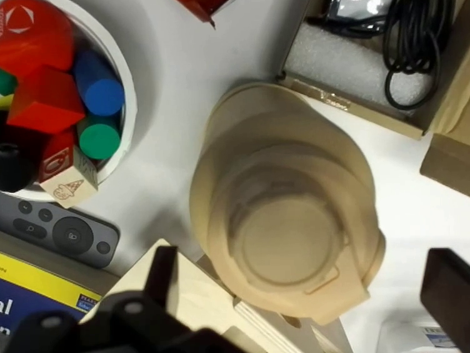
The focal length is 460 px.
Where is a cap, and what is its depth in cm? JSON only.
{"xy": [289, 239], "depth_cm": 15.9}
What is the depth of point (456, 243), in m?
0.44
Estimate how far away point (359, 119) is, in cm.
39.9
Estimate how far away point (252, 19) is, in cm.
37.6
